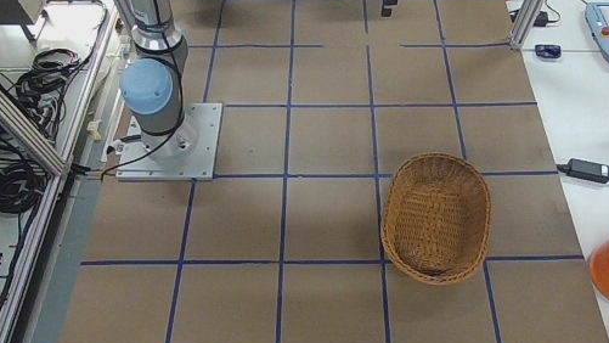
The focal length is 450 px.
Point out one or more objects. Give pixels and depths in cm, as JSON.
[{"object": "black power adapter", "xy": [578, 168], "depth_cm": 125.6}]
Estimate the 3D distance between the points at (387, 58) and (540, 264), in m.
0.749
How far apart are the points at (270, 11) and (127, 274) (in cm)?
96.5
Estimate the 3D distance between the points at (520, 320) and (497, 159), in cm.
42.9
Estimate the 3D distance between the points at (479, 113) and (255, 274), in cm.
76.7
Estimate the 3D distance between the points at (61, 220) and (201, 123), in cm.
118.8
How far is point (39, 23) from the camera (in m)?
2.386
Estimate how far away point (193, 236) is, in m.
1.096
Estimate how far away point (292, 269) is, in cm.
105.6
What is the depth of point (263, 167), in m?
1.193
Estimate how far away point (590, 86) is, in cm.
143.8
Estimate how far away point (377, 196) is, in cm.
114.7
